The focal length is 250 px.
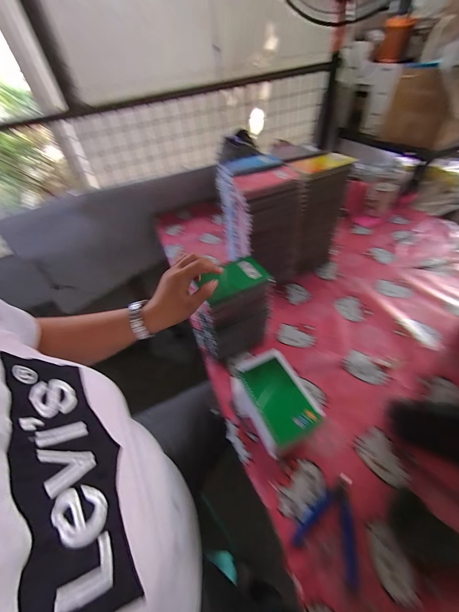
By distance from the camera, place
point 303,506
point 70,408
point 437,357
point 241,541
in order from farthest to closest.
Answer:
point 241,541
point 437,357
point 303,506
point 70,408

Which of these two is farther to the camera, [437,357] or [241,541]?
[241,541]

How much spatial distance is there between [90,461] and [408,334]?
0.632 m

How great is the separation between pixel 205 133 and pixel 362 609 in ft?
4.321

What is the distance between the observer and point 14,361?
0.730 feet

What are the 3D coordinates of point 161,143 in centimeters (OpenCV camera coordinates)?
(-26.3, -63.1, 97.7)

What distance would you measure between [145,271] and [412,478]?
1088mm

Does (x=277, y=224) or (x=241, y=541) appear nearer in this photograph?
(x=277, y=224)

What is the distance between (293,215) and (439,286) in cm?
44.5

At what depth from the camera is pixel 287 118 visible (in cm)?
113.9

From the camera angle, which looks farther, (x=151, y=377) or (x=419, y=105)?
(x=151, y=377)

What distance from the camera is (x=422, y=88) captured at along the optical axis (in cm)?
80.4

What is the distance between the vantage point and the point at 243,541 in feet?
2.571

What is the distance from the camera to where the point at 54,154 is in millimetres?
882

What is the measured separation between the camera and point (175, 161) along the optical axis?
3.359ft

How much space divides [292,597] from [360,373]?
2.194 ft

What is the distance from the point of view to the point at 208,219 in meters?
1.042

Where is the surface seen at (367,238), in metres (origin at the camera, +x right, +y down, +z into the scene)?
(0.463, -0.225, 0.846)

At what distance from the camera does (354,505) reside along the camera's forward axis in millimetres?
378

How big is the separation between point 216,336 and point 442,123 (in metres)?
0.997

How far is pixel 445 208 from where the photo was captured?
1.034 meters

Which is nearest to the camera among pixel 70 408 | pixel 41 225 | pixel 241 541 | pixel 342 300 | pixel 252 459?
pixel 70 408

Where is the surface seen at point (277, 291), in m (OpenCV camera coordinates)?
(0.135, -0.042, 0.706)
